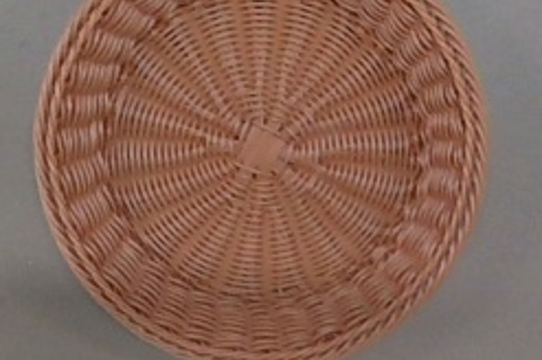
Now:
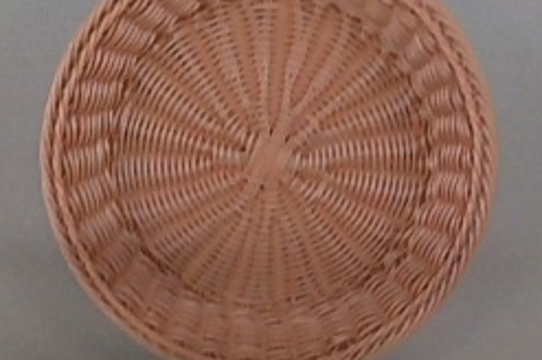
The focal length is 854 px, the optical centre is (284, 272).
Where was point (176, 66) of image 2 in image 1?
[174, 52]
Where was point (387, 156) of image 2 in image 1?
[379, 151]
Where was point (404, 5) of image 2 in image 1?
out of view
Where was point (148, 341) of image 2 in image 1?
[133, 324]
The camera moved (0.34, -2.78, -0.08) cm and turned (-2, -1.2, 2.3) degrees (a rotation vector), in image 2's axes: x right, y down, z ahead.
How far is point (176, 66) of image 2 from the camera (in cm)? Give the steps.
Same point in image 1: (174, 52)
Lens distortion: small
Without the rotation = (174, 52) rotated by (2, 1.2, -2.3) degrees = (182, 25)
Disparity in y = 25 - 66 = -41 px
Pixels from centre = 25 - 272 = -247 px
Depth = (focal length * move down - pixels from centre * move ahead) / disparity = (854 * (-2.78) - (-247) * (-0.08)) / (-41) = (-2374.12 - 19.76) / (-41) = -2393.88 / (-41) = 58.4 cm
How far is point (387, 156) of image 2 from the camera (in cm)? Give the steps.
Same point in image 1: (379, 151)
Lens distortion: small
Without the rotation = (379, 151) rotated by (2, 1.2, -2.3) degrees = (392, 116)
Disparity in y = 116 - 156 = -40 px
Pixels from centre = 116 - 272 = -156 px
Depth = (focal length * move down - pixels from centre * move ahead) / disparity = (854 * (-2.78) - (-156) * (-0.08)) / (-40) = (-2374.12 - 12.48) / (-40) = -2386.6 / (-40) = 59.7 cm
